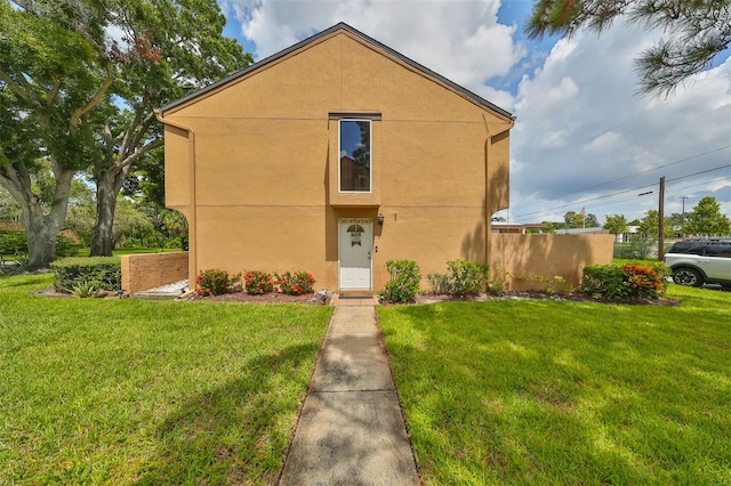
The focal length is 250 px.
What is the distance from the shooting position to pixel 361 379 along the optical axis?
10.3ft

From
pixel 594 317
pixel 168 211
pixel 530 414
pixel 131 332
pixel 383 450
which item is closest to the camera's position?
pixel 383 450

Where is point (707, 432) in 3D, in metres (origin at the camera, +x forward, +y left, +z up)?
(2.28, -3.06, -1.70)

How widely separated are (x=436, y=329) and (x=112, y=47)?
1557 cm

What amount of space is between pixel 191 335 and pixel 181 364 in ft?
3.30

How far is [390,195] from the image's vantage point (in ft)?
24.7

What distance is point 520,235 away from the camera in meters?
7.46

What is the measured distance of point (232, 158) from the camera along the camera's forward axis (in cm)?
740

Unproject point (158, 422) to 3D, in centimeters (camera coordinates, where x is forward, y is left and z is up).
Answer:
(235, 191, -166)

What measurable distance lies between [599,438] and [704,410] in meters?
1.45

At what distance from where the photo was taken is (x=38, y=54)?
8.30 meters

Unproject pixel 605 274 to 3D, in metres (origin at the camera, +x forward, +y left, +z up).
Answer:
(6.85, -6.47, -0.84)

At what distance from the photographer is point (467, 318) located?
5215 mm

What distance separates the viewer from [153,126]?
14.2 metres

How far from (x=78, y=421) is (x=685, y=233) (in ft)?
185

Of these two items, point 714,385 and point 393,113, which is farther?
point 393,113

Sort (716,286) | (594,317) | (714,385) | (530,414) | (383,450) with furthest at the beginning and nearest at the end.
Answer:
(716,286)
(594,317)
(714,385)
(530,414)
(383,450)

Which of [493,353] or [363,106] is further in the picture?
[363,106]

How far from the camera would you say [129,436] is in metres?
2.20

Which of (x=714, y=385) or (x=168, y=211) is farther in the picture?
(x=168, y=211)

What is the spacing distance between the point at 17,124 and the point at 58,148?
1.79m

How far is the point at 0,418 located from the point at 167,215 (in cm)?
2948

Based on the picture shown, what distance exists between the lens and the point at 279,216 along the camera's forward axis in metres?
7.43
